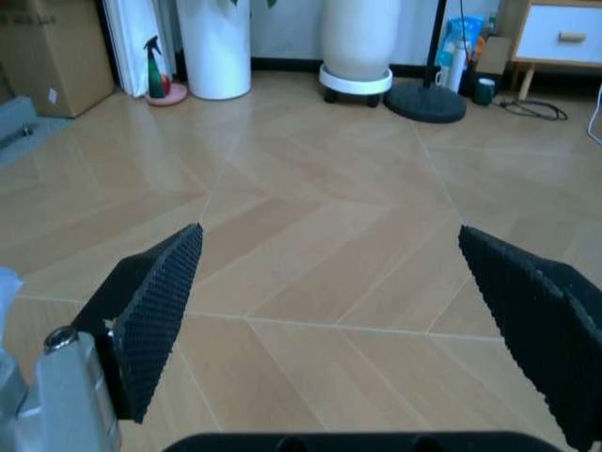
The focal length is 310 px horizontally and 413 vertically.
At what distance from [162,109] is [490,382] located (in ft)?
5.199

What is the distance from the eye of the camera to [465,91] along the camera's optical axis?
1783 millimetres

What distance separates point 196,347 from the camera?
64.9 centimetres

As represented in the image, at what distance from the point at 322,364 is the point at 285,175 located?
622mm

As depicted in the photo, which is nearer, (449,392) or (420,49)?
(449,392)

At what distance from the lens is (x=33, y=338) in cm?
65.3

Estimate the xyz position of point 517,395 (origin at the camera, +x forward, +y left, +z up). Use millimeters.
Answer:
(599, -434, -248)

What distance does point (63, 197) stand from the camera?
101.0 centimetres

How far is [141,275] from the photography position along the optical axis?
7.5cm

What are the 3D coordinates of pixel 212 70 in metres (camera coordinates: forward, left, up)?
(1.572, 0.450, 0.612)

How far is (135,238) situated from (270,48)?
148.4 centimetres

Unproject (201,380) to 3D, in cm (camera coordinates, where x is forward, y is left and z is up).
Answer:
(60.2, 19.3, -22.7)

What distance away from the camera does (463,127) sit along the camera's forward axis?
4.858 ft

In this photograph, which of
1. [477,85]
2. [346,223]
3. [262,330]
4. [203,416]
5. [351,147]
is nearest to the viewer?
[203,416]

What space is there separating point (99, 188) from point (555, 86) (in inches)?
101.22

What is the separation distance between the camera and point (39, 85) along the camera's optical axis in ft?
4.497

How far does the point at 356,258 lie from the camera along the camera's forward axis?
84.8 cm

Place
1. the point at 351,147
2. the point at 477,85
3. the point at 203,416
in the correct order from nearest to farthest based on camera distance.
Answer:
the point at 203,416 → the point at 351,147 → the point at 477,85

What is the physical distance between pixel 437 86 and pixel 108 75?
1814 millimetres

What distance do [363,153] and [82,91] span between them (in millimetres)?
1367

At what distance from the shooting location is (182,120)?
4.796 ft

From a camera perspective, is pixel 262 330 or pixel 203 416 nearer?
pixel 203 416

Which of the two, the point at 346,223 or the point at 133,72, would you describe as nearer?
the point at 346,223
